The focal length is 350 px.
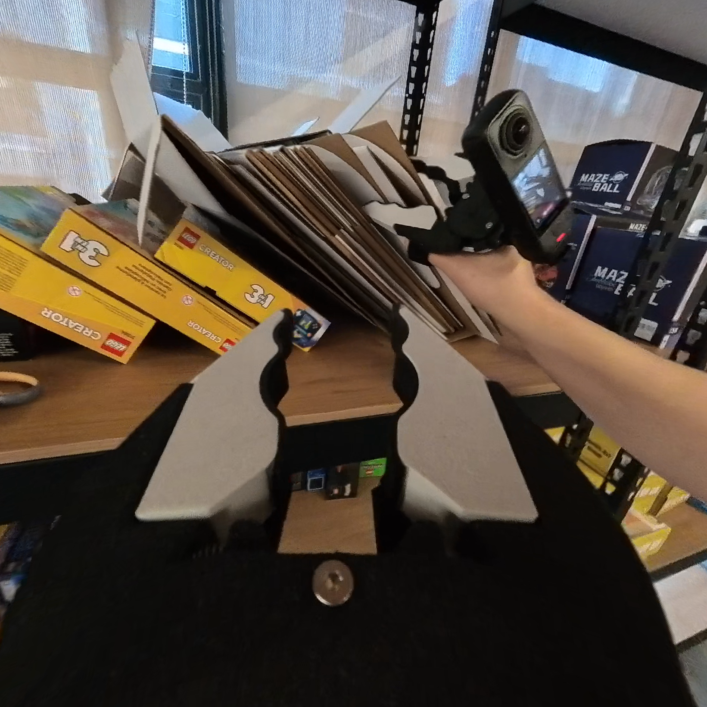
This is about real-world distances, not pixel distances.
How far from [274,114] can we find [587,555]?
3.051 ft

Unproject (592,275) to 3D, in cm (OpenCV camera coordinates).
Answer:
(43.1, -14.5, 63.6)

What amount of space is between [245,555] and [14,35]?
912mm

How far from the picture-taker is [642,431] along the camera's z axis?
29.4 centimetres

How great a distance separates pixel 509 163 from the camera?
0.220 meters

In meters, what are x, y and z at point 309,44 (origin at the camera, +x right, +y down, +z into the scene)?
(-0.094, -0.652, 0.699)

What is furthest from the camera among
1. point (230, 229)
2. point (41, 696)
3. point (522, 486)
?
point (230, 229)

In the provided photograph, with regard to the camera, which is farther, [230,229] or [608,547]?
[230,229]

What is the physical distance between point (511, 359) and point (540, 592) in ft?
1.432

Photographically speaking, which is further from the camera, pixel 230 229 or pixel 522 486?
pixel 230 229

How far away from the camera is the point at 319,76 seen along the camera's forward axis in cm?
73.0

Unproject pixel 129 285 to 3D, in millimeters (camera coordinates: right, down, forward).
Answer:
(-209, -64, 314)

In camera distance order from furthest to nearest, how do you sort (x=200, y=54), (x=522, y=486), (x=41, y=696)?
(x=200, y=54), (x=522, y=486), (x=41, y=696)

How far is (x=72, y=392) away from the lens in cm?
29.8

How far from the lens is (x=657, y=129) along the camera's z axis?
103.8 cm

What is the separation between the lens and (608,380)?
0.973 ft

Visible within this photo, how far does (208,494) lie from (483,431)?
59 millimetres

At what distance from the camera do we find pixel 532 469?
72 millimetres

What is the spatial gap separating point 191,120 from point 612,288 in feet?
2.600

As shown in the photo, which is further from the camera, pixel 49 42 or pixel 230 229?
pixel 49 42

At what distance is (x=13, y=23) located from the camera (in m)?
0.525

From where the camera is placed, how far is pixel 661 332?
54.5 cm

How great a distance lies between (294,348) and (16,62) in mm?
705
